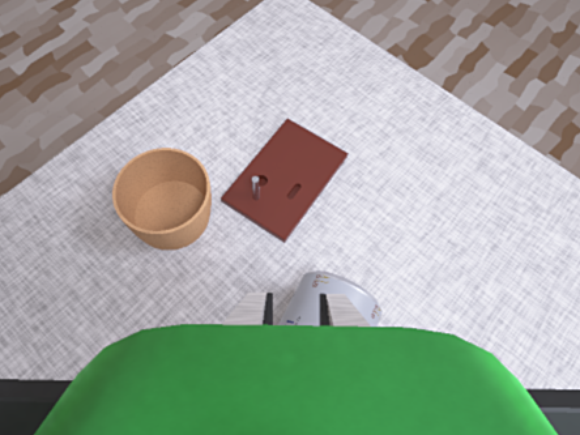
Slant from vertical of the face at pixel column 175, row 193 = 90°
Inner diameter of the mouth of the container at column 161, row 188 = 7.3 centimeters
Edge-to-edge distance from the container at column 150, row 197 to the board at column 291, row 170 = 1.0 centimeters
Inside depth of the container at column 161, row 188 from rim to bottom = 4.7 centimeters
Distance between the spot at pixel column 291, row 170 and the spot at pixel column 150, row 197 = 13.0 centimeters
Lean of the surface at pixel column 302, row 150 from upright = 90°
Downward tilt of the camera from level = 66°
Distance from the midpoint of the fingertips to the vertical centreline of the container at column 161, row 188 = 17.8 centimeters
